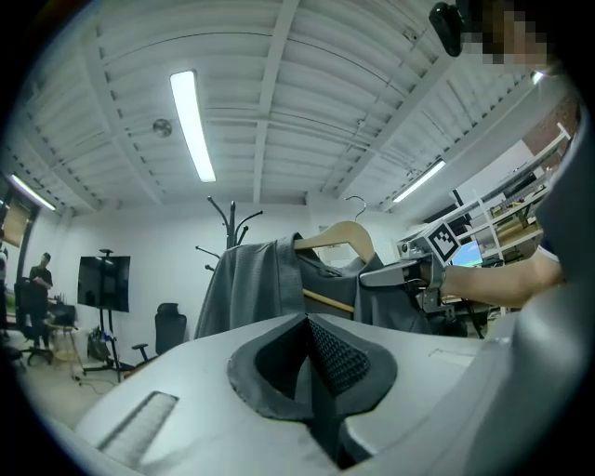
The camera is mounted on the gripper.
[request] How far back from the lens is the spot at pixel (371, 234)? Use m.
[reply] approx. 2.64 m
[request] Depth estimate for the spot at pixel (354, 210), please. Use m.
[reply] approx. 2.50 m
[request] What's the z-distance of the spot at pixel (173, 284) from the camera? Use m.
[reply] approx. 1.42 m
[request] is the camera less than 3.1 m away from the spot at pixel (276, 186)
Yes or no?
[reply] yes
[request] From this vantage point, how far off is the spot at pixel (227, 194)? Use m.
[reply] approx. 2.11 m
[request] which one closer to camera, the spot at pixel (192, 267) or the spot at pixel (253, 141)?
[reply] the spot at pixel (253, 141)
[request] The spot at pixel (192, 267) and the spot at pixel (173, 284): distance? Use m.
[reply] approx. 0.36 m
[request] Can you estimate how far the spot at pixel (371, 234) is from the spot at pixel (253, 141)? Use m.
[reply] approx. 2.56 m
